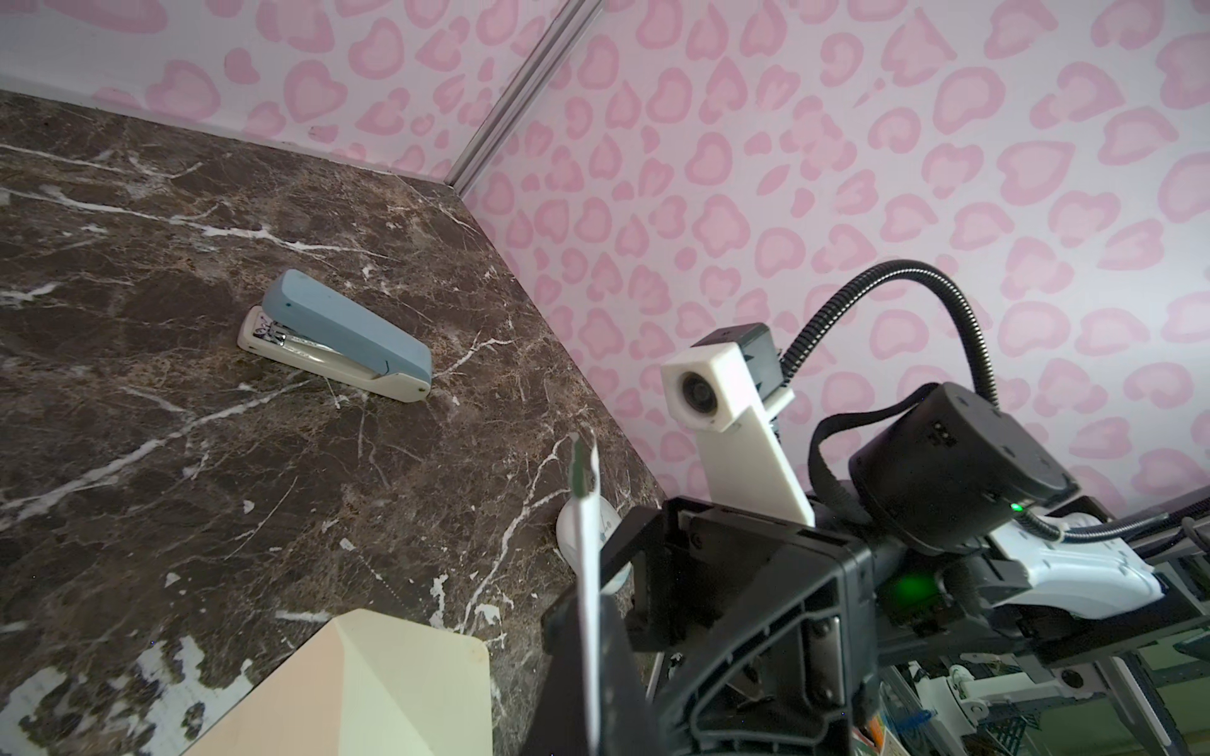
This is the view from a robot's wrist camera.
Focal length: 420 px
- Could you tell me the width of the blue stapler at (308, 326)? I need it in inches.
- My estimate is 2.7in.
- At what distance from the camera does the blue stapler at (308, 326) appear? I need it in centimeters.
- 33.6cm or so.
